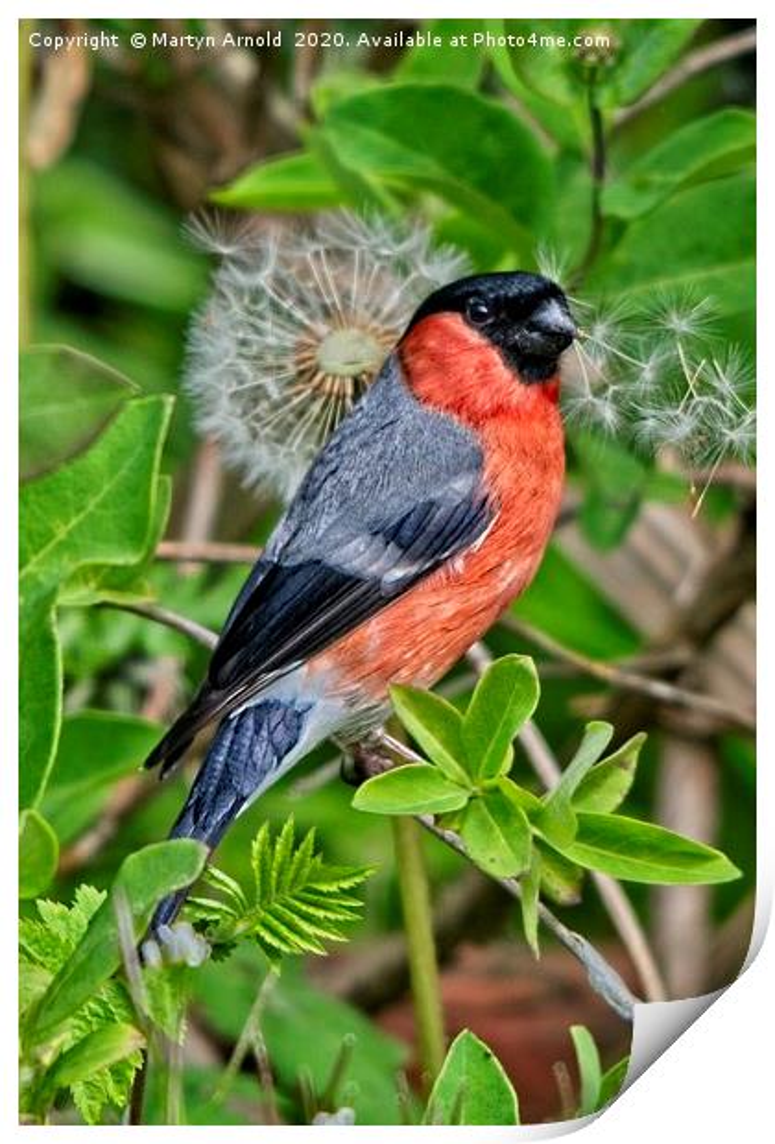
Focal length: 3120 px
| width of the dandelion seed head at x=301, y=331 in scene | 5.5 cm |
| camera range to the bird | 58.3 cm |
| the bird max extent | 14.3 cm |
| the dandelion seed head at x=301, y=331 ↔ the bird at x=390, y=543 distance | 6.2 cm |
